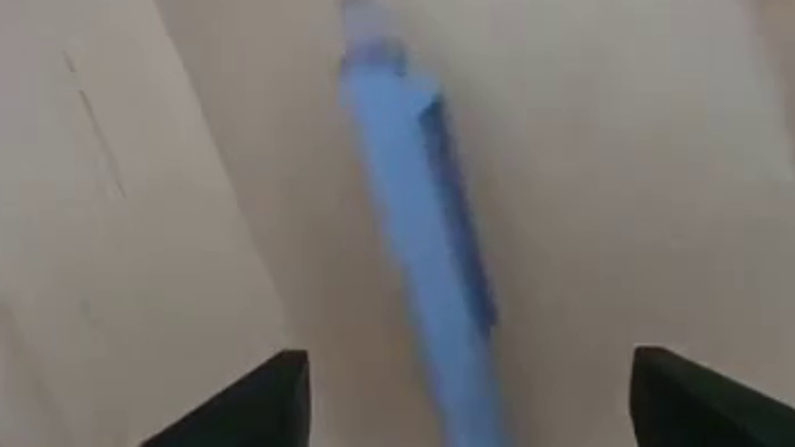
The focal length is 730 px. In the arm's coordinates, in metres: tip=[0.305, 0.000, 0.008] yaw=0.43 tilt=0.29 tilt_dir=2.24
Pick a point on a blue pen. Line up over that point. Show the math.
Blue pen: at (452, 328)
Where the gripper would land: (488, 369)
Offset right in the picture ≈ -0.006 m
Offset up in the picture ≈ 0.007 m
Picture right, in the arm's axes = (cos(yaw), sin(yaw)) = (cos(0.43), sin(0.43)) = (0.909, 0.417)
Picture up, in the arm's axes = (-sin(yaw), cos(yaw)) = (-0.417, 0.909)
Move = offset right × picture right + offset up × picture up = -0.006 × (0.909, 0.417) + 0.007 × (-0.417, 0.909) = (-0.008, 0.004) m
Target = tip + move = (0.305, 0.000) + (-0.008, 0.004) = (0.297, 0.004) m
Length of the move = √((-0.008)² + 0.004²) = 0.009 m
Lined up to begin with (within 0.02 m)? 0.009 < 0.02, so yes
